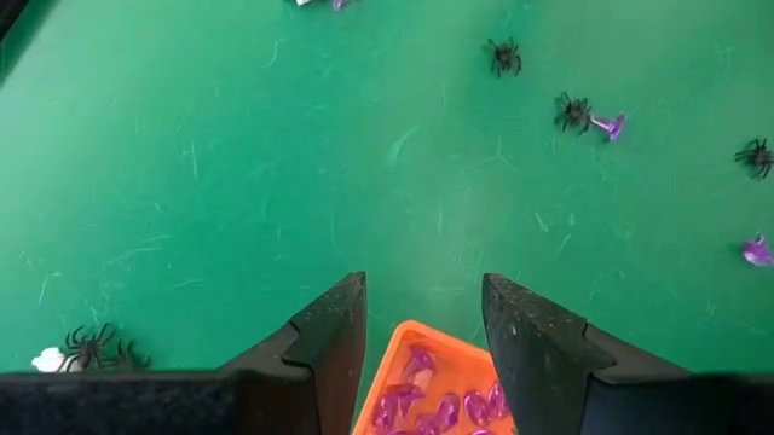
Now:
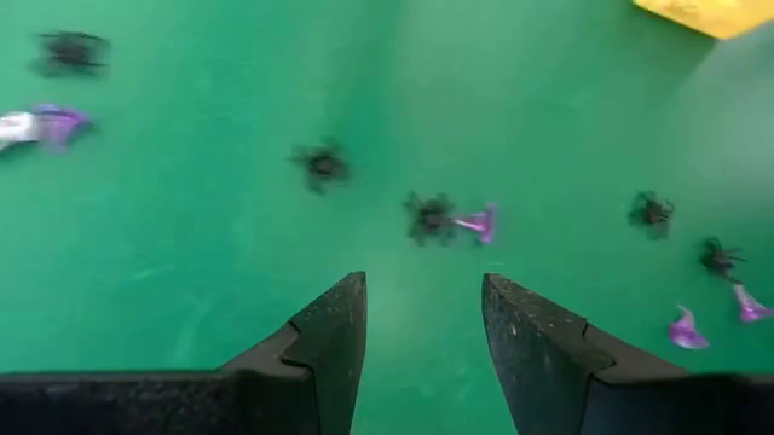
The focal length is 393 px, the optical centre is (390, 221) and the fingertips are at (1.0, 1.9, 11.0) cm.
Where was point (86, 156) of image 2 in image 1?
[353, 17]
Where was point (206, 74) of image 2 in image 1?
out of view
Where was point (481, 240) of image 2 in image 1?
[608, 138]
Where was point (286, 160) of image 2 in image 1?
[482, 48]
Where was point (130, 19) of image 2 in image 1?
out of view
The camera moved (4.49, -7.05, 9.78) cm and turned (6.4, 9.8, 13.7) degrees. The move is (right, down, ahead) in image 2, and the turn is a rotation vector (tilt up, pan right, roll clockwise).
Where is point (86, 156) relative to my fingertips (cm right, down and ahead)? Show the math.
In image 1: (353, 17)
Lens distortion: small
Corrected for the turn = (353, 17) rotated by (-6.4, -9.8, -13.7) degrees = (245, 85)
Disparity in x = 245 - 86 = 159 px
Pixels from centre = 245 - 390 = -145 px
Depth = (focal length * move right - pixels from centre * move ahead) / disparity = (393 * 4.49 - (-145) * 9.78) / 159 = (1764.57 - (-1418.1)) / 159 = 3182.67 / 159 = 20.0 cm
Right of the camera: about -15.7 cm
Down from the camera: about -3.3 cm
Offset = (right, down, depth) - fingertips = (-15.7, -3.3, 20.0) - (1.0, 1.9, 11.0) = (-16.7, -5.2, 9.0) cm
Would the fingertips close on that exact spot? no
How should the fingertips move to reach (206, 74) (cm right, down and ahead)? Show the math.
In image 1: out of view, so can't triangulate
Depth: about 22.0 cm
Right of the camera = (x - centre x) * depth / focal length = (206 - 390) * 22.0 / 393 = -10.3 cm
Down from the camera = (y - centre y) * depth / focal length = (74 - 221) * 22.0 / 393 = -8.2 cm
Offset = (right, down, depth) - fingertips = (-10.3, -8.2, 22.0) - (1.0, 1.9, 11.0) = (-11.3, -10.1, 11.0) cm
Would the fingertips close on that exact spot? no
